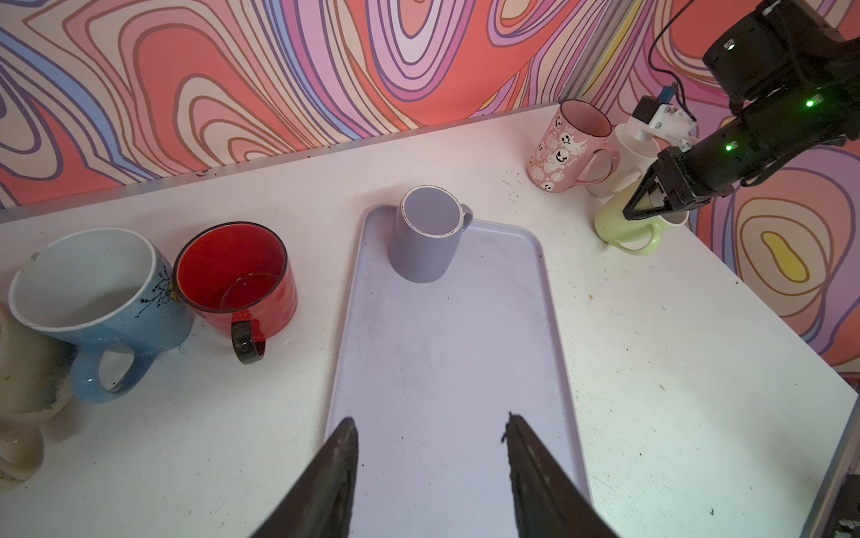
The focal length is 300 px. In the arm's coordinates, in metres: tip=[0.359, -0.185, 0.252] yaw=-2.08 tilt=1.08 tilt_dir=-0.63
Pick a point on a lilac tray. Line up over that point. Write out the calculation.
Lilac tray: pixel (449, 357)
Where the gripper would land: (377, 472)
Offset right in the image ~ 0.075 m
Offset up in the image ~ 0.106 m
Image right, in the arm's axes = (cos(yaw), sin(yaw)) = (cos(-2.08), sin(-2.08)) = (-0.487, -0.873)
Image up, in the arm's axes = (-sin(yaw), cos(yaw)) = (0.873, -0.487)
Move = offset right * image right + offset up * image up = 0.075 * (-0.487, -0.873) + 0.106 * (0.873, -0.487) = (0.056, -0.117) m
Target = tip + move = (0.359, -0.185) + (0.056, -0.117) = (0.415, -0.302) m
Distance to move = sqrt(0.056**2 + (-0.117)**2) = 0.130 m
Already lined up (within 0.02 m)? 0.130 >= 0.02, so no
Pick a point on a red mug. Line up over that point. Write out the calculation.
Red mug: pixel (234, 279)
Where the gripper would land: (377, 472)
Offset right in the image ~ -0.172 m
Offset up in the image ~ 0.167 m
Image right, in the arm's axes = (cos(yaw), sin(yaw)) = (cos(-2.08), sin(-2.08)) = (-0.487, -0.873)
Image up, in the arm's axes = (-sin(yaw), cos(yaw)) = (0.873, -0.487)
Move = offset right * image right + offset up * image up = -0.172 * (-0.487, -0.873) + 0.167 * (0.873, -0.487) = (0.230, 0.069) m
Target = tip + move = (0.359, -0.185) + (0.230, 0.069) = (0.589, -0.116) m
Distance to move = sqrt(0.230**2 + 0.069**2) = 0.240 m
Already lined up (within 0.02 m)? 0.240 >= 0.02, so no
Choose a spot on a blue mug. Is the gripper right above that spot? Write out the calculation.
Blue mug: pixel (91, 292)
Where the gripper would land: (377, 472)
Offset right in the image ~ -0.259 m
Offset up in the image ~ 0.121 m
Image right, in the arm's axes = (cos(yaw), sin(yaw)) = (cos(-2.08), sin(-2.08)) = (-0.487, -0.873)
Image up, in the arm's axes = (-sin(yaw), cos(yaw)) = (0.873, -0.487)
Move = offset right * image right + offset up * image up = -0.259 * (-0.487, -0.873) + 0.121 * (0.873, -0.487) = (0.232, 0.167) m
Target = tip + move = (0.359, -0.185) + (0.232, 0.167) = (0.591, -0.018) m
Distance to move = sqrt(0.232**2 + 0.167**2) = 0.286 m
Lined up (within 0.02 m)? 0.286 >= 0.02, so no
